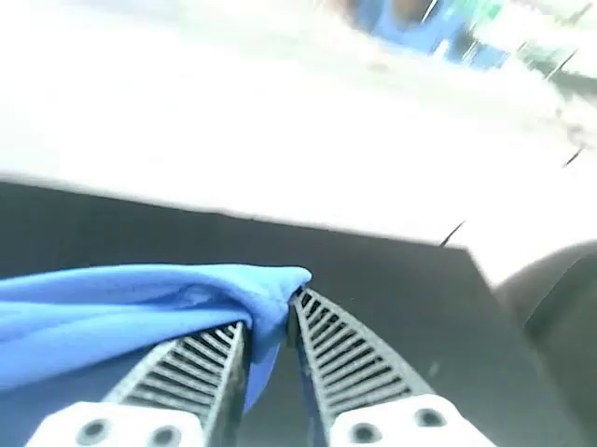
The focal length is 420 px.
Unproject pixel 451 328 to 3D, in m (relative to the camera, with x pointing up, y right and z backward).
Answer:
(-0.134, 0.183, -0.541)

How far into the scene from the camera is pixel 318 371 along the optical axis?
0.303 ft

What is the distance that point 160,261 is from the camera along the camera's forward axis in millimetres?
459

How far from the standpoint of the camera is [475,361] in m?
0.515

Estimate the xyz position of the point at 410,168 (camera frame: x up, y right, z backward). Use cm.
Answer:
(7.5, 13.6, -56.3)

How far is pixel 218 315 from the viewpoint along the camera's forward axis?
110 millimetres

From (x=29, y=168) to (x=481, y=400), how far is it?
1.963 ft

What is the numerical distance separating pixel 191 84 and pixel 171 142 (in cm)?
8.1

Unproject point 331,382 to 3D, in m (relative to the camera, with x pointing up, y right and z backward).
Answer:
(-0.034, 0.005, -0.089)

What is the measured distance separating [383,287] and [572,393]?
31.3cm

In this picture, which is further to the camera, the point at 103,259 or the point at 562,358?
the point at 562,358

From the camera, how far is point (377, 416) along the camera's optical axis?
7.6 centimetres

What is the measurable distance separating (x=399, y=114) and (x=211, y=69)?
22.2 centimetres

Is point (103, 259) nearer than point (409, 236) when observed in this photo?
Yes

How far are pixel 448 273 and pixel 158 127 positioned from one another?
1.443 ft

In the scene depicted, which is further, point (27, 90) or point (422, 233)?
point (422, 233)

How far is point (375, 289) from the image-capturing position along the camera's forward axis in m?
0.541

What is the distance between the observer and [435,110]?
50.5 centimetres

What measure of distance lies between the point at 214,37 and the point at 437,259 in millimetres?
425

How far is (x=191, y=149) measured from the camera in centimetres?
51.5

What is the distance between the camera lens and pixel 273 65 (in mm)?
452
